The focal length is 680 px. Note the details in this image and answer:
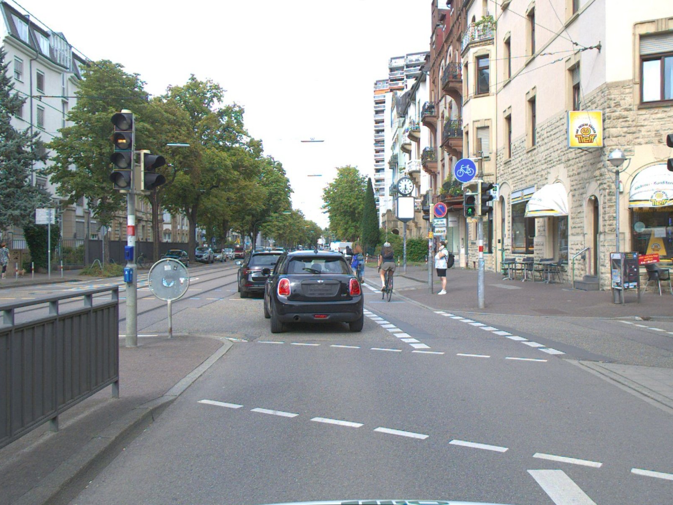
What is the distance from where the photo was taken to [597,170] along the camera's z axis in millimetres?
20648

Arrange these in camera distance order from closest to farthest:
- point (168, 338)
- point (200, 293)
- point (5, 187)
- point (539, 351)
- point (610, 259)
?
point (539, 351) → point (168, 338) → point (610, 259) → point (200, 293) → point (5, 187)

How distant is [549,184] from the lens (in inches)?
947

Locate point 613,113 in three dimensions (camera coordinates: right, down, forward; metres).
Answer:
(8.16, -3.91, 19.72)

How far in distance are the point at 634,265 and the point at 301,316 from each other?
9.62 m

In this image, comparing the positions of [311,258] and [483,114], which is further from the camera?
[483,114]

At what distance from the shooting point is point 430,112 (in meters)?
54.9

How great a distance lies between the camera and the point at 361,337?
38.5ft

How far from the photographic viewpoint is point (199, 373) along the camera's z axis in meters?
8.25

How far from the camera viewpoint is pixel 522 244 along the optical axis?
1208 inches

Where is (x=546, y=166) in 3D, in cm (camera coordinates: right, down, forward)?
(798, -313, 2557)

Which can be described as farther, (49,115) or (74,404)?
(49,115)

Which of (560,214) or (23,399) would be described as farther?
(560,214)

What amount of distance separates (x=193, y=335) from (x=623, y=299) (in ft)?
35.6

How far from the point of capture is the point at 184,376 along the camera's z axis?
8.10 metres

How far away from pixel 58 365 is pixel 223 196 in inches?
2793

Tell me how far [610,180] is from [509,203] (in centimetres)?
1171

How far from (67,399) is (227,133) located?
61.5 m

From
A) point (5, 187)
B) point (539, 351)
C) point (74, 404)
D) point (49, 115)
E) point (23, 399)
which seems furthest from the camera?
point (49, 115)

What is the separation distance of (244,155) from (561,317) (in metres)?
52.0

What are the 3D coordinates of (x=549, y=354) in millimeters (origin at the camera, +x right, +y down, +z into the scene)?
(3094, 1409, 9784)

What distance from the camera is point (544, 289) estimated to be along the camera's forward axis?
21.3 m

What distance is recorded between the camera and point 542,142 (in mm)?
26194
